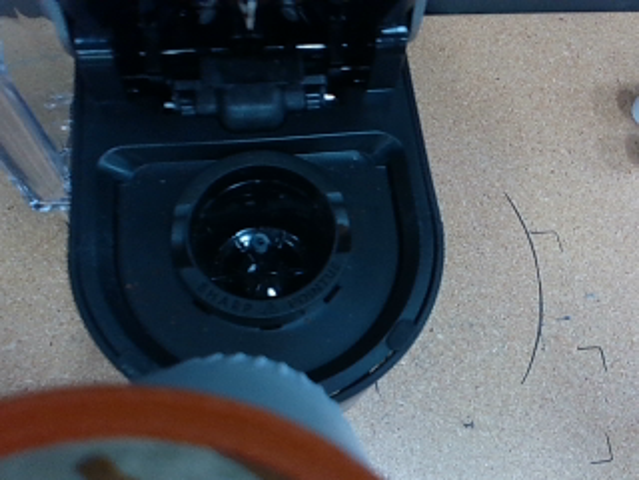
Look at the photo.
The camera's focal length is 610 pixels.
The spot at (384, 457) or the spot at (598, 217): which one is nearer the camera? The spot at (384, 457).
Give me the direct distance from the spot at (606, 373) to the spot at (384, 457). 18.3 centimeters.
In this picture, how far from the camera is the spot at (64, 355)? 43.8 centimeters.
